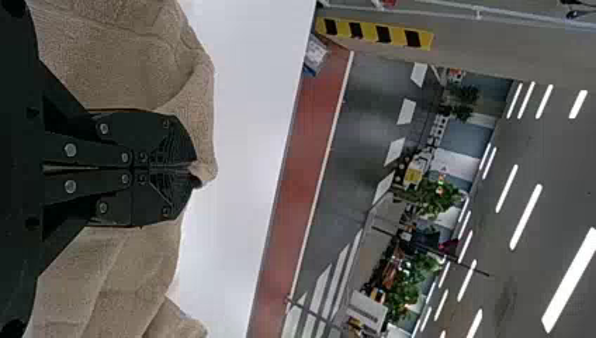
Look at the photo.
Estimate the real-world distance between point x=513, y=264 and point x=315, y=93. (in metres) Number only.

5.10

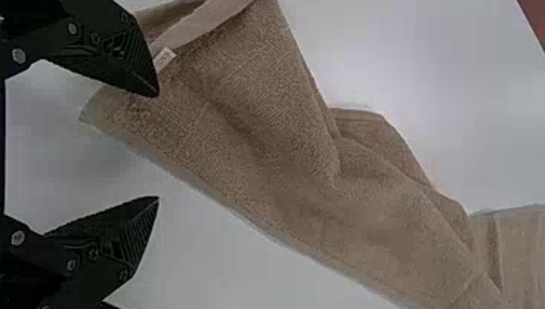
Estimate the real-world distance between point x=43, y=229 and point x=222, y=22. (in metres) Number only.

0.16

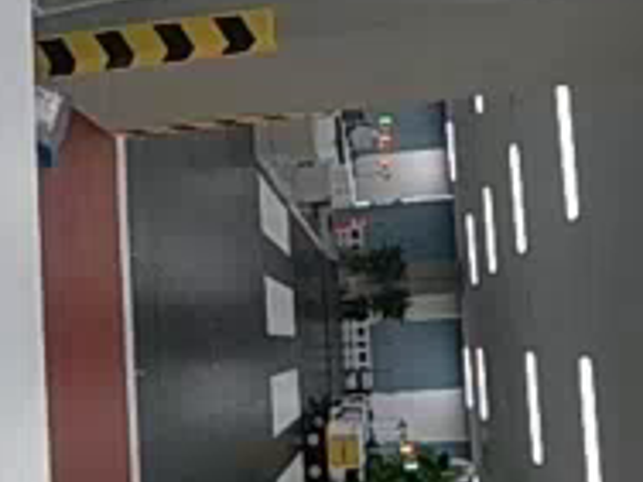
Estimate the real-world distance between point x=418, y=199 and point x=97, y=100. (in metres) Number only.

8.00

